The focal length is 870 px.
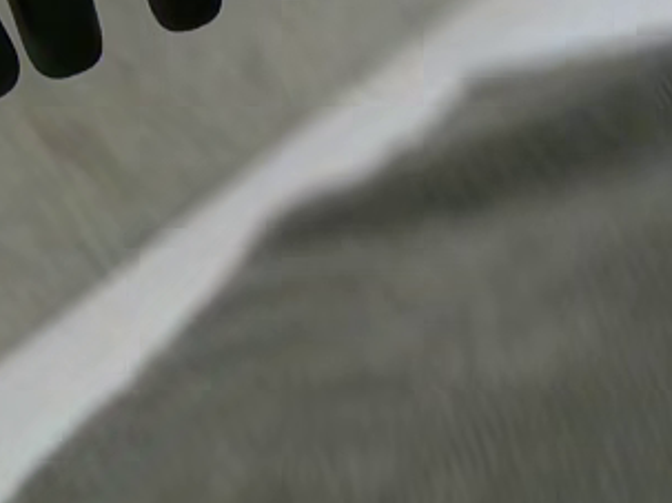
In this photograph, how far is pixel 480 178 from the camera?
0.435 meters

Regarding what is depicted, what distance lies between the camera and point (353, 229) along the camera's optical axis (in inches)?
17.83

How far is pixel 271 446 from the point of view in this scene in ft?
1.058

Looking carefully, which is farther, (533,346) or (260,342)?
(260,342)

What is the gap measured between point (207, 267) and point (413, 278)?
0.233 m

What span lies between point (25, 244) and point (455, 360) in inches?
17.05

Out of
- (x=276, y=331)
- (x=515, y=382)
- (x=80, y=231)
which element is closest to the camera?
(x=515, y=382)

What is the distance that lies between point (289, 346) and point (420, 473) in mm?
124

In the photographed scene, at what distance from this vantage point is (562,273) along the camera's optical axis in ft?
1.089

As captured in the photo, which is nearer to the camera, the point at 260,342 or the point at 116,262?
the point at 260,342

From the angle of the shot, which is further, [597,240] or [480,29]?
[480,29]

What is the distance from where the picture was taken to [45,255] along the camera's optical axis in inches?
25.81

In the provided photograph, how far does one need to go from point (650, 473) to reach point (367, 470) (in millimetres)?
90

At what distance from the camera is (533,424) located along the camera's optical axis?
0.268m

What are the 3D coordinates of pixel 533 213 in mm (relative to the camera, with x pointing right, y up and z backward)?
(85, 16, -381)

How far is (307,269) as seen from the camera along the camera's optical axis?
1.455ft

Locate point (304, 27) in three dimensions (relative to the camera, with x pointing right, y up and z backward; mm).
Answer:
(-29, 207, -798)

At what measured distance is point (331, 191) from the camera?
1.591 ft

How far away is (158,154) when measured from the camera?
0.711m

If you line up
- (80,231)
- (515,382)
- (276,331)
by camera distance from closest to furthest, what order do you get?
(515,382) → (276,331) → (80,231)

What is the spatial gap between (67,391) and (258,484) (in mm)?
249

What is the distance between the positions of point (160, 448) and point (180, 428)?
1.2 centimetres

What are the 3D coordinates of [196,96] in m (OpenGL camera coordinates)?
(-0.119, 0.132, -0.730)
